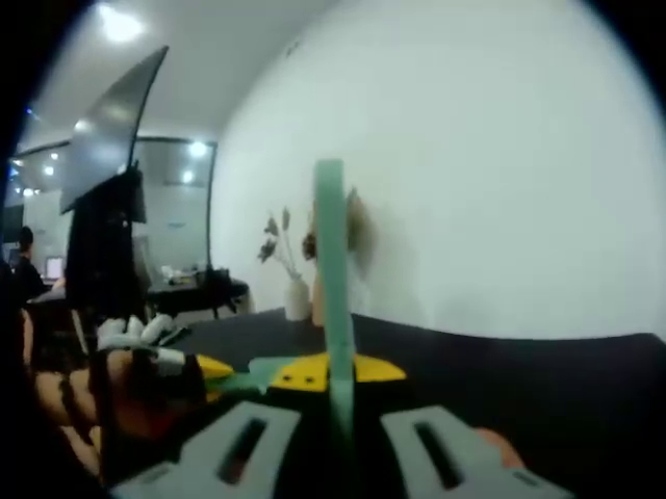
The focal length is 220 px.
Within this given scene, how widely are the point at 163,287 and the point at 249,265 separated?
1.996 feet

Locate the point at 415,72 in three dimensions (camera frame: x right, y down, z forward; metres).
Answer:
(0.218, -0.530, 0.459)

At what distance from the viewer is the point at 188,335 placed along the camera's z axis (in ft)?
1.420

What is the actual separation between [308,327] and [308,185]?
20.96 inches

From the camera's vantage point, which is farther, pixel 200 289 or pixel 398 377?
pixel 200 289

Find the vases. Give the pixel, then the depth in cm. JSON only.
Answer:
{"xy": [298, 297], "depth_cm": 61.9}

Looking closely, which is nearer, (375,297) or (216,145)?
(375,297)

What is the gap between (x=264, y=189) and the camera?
1.088 metres

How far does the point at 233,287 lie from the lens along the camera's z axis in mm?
1210

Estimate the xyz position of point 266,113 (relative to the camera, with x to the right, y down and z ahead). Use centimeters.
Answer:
(-46.6, -85.3, 110.7)

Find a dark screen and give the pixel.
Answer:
(110, 135)

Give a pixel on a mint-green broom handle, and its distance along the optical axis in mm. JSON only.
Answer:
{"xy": [330, 260], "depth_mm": 75}

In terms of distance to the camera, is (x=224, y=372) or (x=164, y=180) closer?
(x=224, y=372)

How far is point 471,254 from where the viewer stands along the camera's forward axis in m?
0.421

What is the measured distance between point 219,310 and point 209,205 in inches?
44.49

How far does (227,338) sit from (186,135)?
247.9cm

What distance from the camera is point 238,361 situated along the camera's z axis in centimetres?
34.8

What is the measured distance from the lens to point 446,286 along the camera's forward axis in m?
0.466

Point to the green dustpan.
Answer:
(266, 370)

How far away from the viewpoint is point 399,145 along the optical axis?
53.3 cm

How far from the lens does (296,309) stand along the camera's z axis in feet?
2.024
